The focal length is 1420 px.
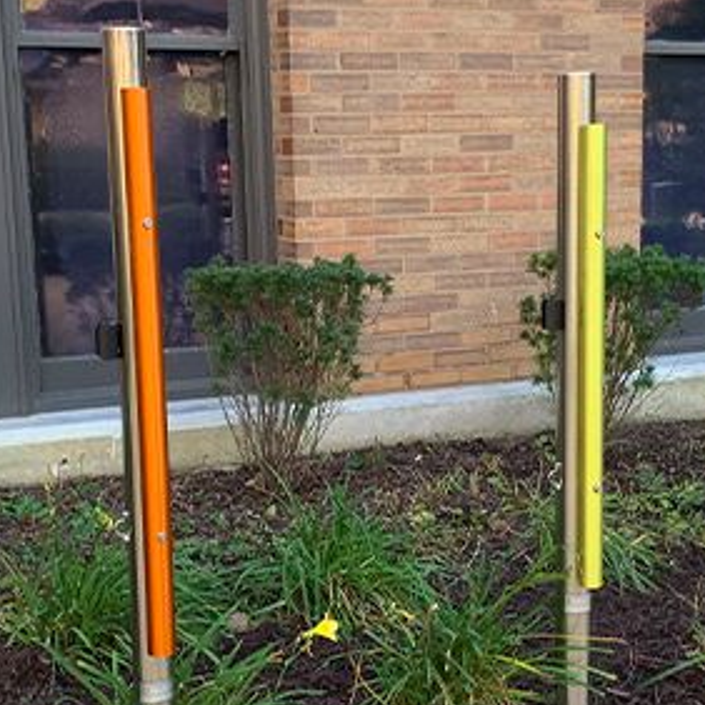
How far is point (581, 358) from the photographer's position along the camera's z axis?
347cm

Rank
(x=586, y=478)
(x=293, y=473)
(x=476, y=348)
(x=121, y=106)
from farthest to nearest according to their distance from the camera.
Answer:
(x=476, y=348) > (x=293, y=473) > (x=586, y=478) > (x=121, y=106)

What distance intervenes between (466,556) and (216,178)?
2378 mm

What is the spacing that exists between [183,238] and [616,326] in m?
1.94

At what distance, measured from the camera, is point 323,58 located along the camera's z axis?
247 inches

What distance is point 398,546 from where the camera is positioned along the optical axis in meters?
4.65

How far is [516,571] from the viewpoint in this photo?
15.7ft

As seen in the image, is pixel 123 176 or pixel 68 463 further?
pixel 68 463

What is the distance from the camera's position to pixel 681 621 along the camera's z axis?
174 inches

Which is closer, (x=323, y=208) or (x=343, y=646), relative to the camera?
(x=343, y=646)

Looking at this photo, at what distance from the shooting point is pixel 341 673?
3.94m

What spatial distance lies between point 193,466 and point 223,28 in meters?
1.96

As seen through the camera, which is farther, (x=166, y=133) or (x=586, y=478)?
(x=166, y=133)

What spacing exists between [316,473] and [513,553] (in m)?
1.18

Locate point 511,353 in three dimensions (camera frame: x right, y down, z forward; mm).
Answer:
(757, 10, 6900)

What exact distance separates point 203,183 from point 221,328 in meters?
1.13

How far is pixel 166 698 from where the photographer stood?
9.88 ft

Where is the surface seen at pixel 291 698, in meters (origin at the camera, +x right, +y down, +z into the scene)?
(-0.16, 0.93, 3.76)

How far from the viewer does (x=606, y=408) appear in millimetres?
5988

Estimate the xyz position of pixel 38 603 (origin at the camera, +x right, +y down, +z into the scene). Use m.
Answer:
(-0.89, 0.71, 3.93)

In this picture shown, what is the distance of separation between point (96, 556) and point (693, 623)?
1.83 meters

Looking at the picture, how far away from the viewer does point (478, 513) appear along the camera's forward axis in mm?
5382

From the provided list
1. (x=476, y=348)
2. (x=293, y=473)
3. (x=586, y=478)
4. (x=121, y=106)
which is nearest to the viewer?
(x=121, y=106)
